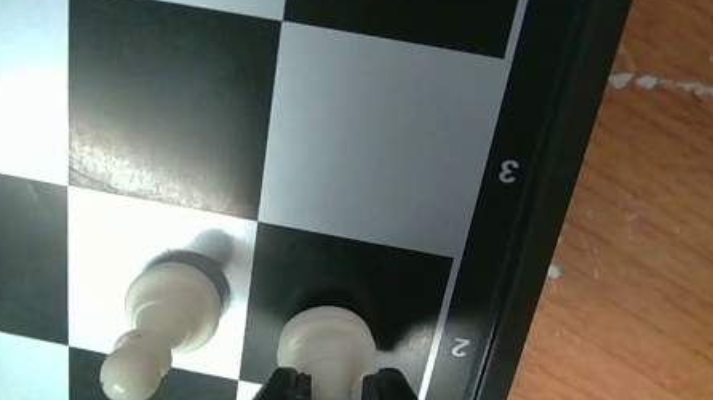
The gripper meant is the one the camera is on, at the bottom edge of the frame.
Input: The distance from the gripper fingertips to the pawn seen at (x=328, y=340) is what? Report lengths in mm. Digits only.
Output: 8
